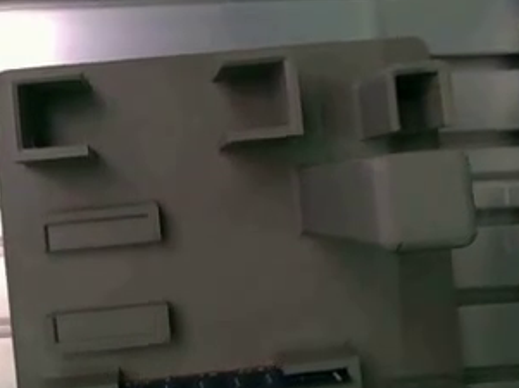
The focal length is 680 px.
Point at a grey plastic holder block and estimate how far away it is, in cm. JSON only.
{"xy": [407, 97], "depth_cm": 32.4}
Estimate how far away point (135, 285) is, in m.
0.326
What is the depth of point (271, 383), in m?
0.314
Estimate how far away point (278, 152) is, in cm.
33.1
